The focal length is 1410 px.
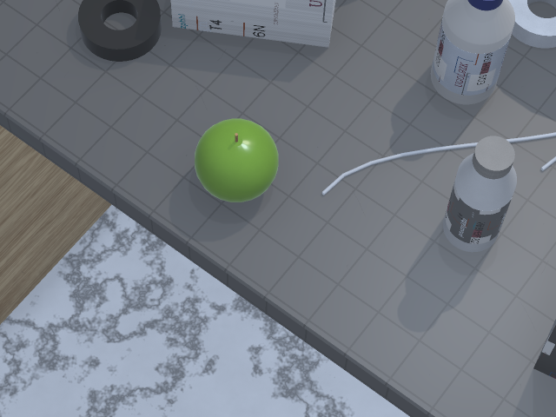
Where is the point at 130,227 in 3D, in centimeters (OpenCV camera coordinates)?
(-21.1, 2.7, 201.9)

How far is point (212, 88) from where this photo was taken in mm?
1213

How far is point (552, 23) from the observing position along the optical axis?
1.230m

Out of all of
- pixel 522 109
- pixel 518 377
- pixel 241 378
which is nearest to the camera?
pixel 518 377

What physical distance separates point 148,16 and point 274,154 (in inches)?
7.45

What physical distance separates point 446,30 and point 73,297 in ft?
3.159

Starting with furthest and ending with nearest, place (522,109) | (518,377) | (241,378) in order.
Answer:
1. (241,378)
2. (522,109)
3. (518,377)

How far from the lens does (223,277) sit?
1.147 m

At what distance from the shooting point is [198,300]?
1.969 m

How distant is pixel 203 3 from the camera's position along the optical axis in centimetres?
120.2

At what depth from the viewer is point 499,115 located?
1.208 m

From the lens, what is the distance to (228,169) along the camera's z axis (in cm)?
111.2

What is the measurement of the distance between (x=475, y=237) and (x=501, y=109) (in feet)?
0.470

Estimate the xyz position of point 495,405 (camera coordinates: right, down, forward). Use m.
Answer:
(0.168, 0.152, 1.086)

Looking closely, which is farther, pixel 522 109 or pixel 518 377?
pixel 522 109

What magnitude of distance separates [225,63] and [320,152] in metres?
0.120

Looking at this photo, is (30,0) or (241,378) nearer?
(30,0)

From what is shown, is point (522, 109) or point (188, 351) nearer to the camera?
point (522, 109)

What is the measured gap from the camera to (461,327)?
3.661 feet

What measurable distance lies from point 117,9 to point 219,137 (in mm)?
196

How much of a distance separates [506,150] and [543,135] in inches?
6.18

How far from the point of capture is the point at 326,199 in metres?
1.166

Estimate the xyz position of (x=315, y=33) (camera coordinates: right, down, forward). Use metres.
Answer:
(0.033, -0.152, 1.218)
